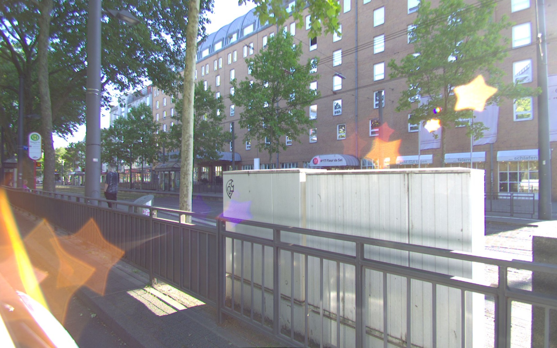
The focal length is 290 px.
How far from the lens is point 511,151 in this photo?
22.2 metres

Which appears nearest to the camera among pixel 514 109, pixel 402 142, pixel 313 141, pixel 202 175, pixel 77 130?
pixel 514 109

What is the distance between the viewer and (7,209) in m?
14.0

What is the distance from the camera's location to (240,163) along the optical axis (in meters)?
44.2

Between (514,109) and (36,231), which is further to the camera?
(514,109)

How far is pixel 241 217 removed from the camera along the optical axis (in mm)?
12512

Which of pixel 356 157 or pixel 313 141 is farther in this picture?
pixel 313 141

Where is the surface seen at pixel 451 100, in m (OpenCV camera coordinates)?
(8.57, -3.43, 14.00)

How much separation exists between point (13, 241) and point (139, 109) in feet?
115

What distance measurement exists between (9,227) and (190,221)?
517 cm

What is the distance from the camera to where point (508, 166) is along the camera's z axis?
22459 millimetres

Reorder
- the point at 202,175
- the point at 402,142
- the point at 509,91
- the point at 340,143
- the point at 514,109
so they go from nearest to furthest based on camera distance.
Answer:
the point at 509,91 → the point at 514,109 → the point at 402,142 → the point at 340,143 → the point at 202,175

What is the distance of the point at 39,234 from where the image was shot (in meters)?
7.27

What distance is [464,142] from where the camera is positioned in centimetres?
2419

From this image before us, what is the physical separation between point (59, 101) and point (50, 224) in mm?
16860

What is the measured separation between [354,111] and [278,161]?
39.9ft

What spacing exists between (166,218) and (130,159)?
121 ft

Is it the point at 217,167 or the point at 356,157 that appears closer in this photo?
the point at 356,157

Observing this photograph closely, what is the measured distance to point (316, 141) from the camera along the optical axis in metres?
34.5

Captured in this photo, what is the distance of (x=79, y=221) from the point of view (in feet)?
19.2

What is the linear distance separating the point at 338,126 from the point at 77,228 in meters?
29.7

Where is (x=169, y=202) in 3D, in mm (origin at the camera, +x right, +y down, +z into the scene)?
(-7698, 2141, 21276)

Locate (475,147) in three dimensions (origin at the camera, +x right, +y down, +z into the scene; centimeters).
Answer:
(1648, -203, 2369)
